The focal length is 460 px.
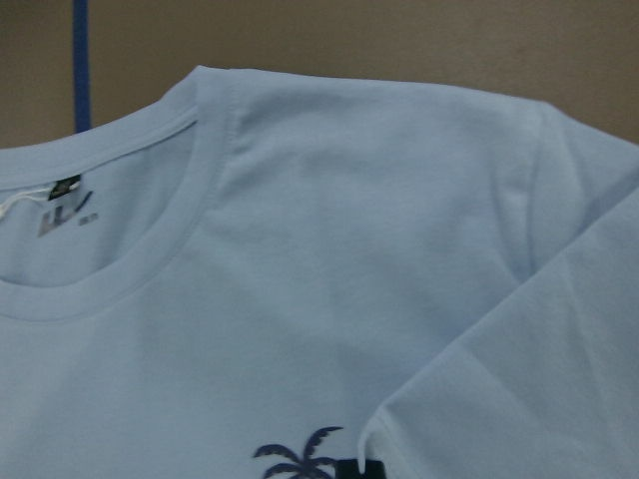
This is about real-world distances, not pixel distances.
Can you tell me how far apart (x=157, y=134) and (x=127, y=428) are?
0.472 feet

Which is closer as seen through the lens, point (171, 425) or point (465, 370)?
point (465, 370)

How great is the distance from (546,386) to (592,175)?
8.8 centimetres

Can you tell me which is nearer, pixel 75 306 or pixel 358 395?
pixel 358 395

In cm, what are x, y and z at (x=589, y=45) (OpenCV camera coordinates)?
(12.0, -8.6, 20.6)

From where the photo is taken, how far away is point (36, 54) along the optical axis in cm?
27.2

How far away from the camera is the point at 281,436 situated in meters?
0.192

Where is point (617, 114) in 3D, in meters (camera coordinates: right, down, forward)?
(0.126, -0.053, 0.196)

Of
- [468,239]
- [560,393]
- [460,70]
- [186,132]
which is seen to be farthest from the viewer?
[186,132]

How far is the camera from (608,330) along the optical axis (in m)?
0.175

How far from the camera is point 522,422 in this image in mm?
173

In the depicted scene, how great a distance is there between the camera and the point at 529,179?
0.196m

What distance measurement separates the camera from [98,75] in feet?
0.850

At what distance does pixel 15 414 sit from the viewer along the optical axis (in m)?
0.220

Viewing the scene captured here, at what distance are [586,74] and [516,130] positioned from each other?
0.131ft

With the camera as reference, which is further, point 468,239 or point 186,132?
point 186,132

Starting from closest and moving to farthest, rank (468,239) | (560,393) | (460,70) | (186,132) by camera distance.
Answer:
(560,393), (468,239), (460,70), (186,132)

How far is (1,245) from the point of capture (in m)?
0.245

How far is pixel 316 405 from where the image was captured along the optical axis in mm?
192

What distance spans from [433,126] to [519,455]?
13.9 centimetres

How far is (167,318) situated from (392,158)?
5.05 inches

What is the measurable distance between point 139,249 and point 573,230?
196 millimetres

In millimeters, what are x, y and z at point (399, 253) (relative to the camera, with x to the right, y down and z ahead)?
(34, 7, 200)
